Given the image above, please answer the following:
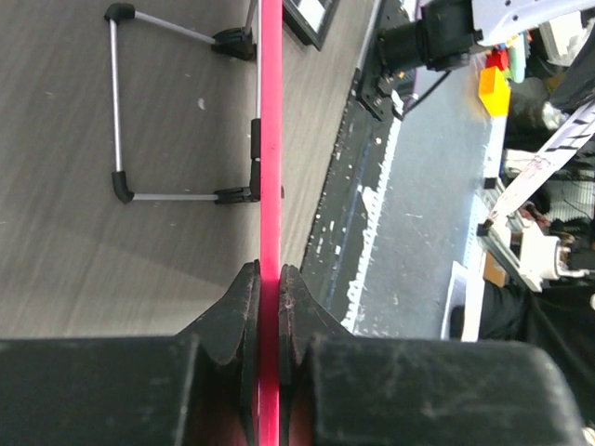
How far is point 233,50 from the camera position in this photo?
38.6 cm

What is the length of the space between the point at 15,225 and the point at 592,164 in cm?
410.7

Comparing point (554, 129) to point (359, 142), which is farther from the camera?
point (554, 129)

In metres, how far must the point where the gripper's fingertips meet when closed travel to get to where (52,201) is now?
0.210

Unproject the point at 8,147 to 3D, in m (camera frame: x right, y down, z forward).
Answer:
(-0.193, -0.051, 0.256)

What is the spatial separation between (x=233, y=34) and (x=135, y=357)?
15.81 inches

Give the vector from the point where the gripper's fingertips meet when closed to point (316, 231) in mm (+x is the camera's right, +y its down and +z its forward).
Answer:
(34, -8, 346)

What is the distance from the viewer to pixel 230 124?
0.395 metres

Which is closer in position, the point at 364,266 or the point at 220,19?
the point at 220,19

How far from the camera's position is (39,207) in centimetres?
27.0

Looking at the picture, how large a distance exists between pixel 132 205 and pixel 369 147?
0.364 metres

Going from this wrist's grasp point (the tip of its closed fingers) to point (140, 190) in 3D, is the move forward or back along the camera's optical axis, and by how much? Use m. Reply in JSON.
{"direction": "forward", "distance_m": 0.178}

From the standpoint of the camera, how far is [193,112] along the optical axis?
1.193 feet

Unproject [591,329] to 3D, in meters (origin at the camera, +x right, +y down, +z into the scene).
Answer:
(0.773, 0.281, 1.093)

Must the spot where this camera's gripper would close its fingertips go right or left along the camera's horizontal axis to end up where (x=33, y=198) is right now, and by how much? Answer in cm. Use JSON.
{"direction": "left", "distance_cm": 17.2}

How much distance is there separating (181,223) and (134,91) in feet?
0.385

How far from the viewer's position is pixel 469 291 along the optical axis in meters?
0.860

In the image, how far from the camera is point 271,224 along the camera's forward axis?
0.125 m

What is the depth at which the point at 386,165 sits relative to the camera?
61.5cm

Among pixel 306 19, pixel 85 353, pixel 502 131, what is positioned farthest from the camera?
pixel 502 131

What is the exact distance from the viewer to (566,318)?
44.73 inches

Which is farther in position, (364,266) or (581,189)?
(581,189)

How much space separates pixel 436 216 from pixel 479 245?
0.761 ft

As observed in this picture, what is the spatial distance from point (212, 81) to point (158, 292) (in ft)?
0.664

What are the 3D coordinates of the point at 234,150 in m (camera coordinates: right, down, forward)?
(-0.063, -0.072, 0.400)

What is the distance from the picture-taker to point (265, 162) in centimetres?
12.5

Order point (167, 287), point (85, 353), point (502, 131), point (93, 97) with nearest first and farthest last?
point (85, 353), point (93, 97), point (167, 287), point (502, 131)
